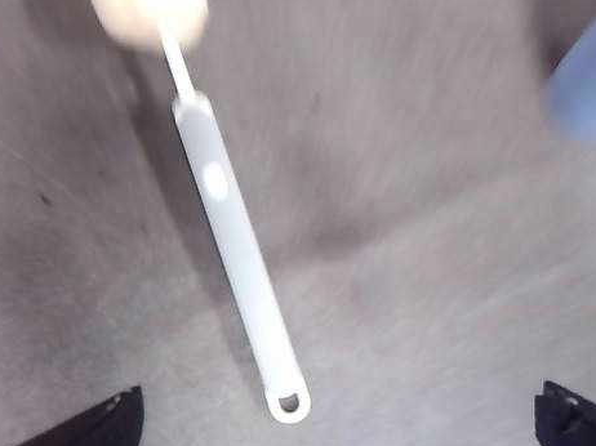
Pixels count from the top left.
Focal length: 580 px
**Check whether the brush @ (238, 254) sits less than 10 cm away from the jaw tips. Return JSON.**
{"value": false}

